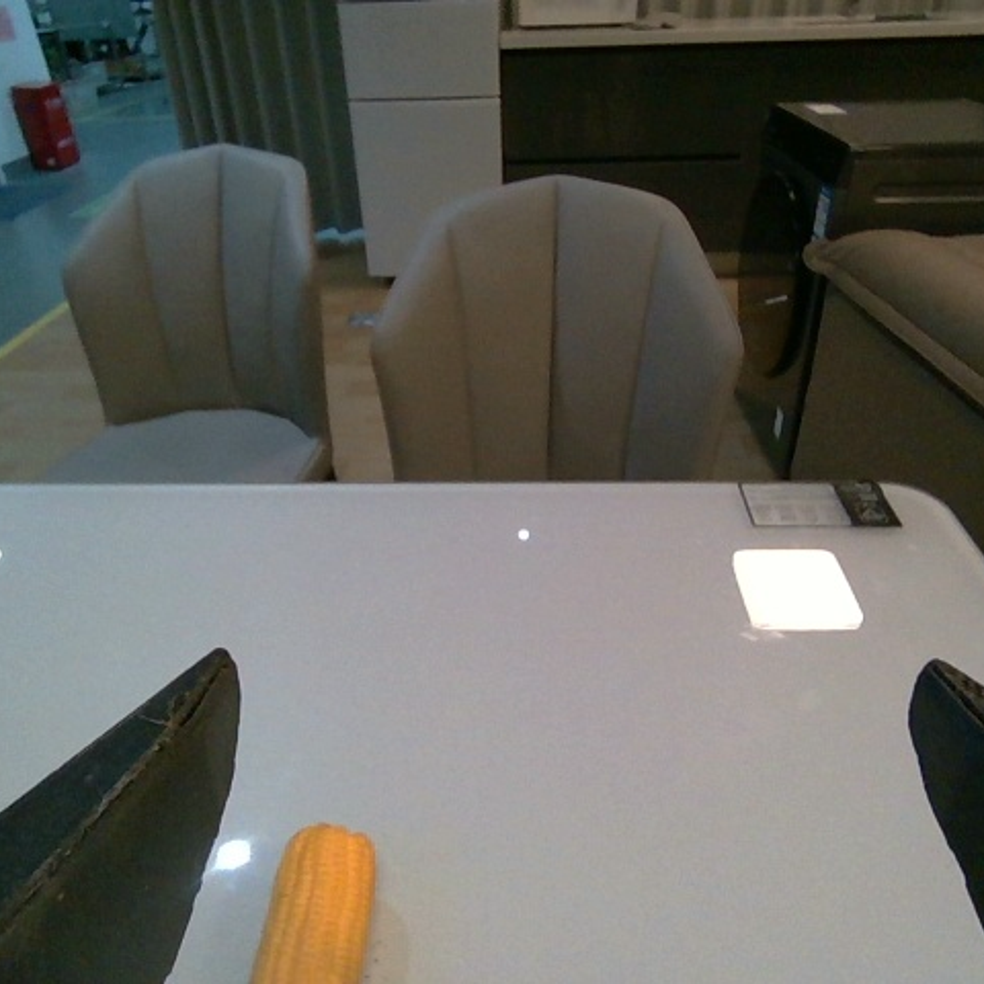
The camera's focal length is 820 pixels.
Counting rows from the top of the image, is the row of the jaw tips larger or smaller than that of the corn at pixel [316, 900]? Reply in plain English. The row number is smaller for the jaw tips.
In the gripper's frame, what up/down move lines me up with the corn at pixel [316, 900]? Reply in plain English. The gripper's vertical error to the corn at pixel [316, 900], expressed in its own frame, is 11.3 inches down.
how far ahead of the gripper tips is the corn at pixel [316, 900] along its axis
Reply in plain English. The axial distance from the jaws to the corn at pixel [316, 900] is 6.4 inches.
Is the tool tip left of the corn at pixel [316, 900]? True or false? False.
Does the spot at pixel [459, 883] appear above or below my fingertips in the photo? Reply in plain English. The spot at pixel [459, 883] appears below the fingertips in the photo.
